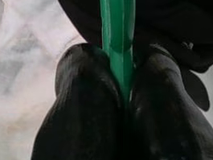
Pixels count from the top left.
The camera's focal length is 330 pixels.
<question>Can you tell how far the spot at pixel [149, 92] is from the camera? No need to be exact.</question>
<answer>The spot at pixel [149, 92] lies at roughly 7 cm from the camera.</answer>
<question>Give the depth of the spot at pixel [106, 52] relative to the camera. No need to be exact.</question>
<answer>In camera coordinates, the spot at pixel [106, 52] has a depth of 9 cm.</answer>
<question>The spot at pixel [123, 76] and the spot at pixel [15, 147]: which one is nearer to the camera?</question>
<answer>Comparing the spot at pixel [123, 76] with the spot at pixel [15, 147], the nearer to the camera is the spot at pixel [123, 76].</answer>
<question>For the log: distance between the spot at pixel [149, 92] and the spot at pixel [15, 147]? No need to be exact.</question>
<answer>The actual distance between the spot at pixel [149, 92] and the spot at pixel [15, 147] is close to 92 cm.</answer>
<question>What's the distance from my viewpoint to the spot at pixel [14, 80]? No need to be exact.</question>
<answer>From the lens, the spot at pixel [14, 80] is about 94 cm away.</answer>
